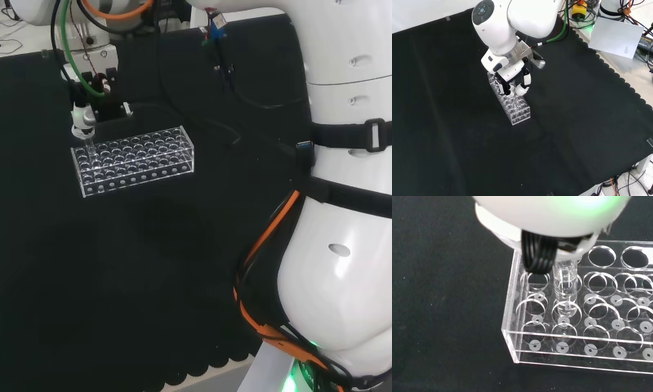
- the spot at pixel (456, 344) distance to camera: 25.1 centimeters
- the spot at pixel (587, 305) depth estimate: 25.6 centimeters
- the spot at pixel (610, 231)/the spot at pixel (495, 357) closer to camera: the spot at pixel (495, 357)
